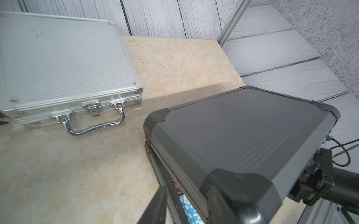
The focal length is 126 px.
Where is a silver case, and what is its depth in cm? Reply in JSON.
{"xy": [63, 63], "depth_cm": 23.0}
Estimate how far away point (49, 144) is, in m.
0.22
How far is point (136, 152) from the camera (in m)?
0.27
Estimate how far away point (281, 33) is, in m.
0.48
